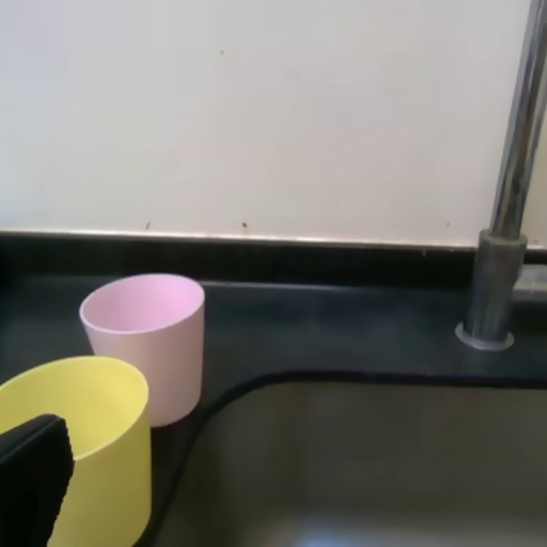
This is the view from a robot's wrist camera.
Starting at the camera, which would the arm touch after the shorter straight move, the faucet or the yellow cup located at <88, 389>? The yellow cup
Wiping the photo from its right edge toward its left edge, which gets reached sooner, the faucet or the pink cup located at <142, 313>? The faucet
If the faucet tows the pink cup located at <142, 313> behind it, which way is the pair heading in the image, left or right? Right
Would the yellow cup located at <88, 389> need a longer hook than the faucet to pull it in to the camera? No
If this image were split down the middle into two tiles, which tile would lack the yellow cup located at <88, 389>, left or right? Right
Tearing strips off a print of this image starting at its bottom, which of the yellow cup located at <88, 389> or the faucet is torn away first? The yellow cup
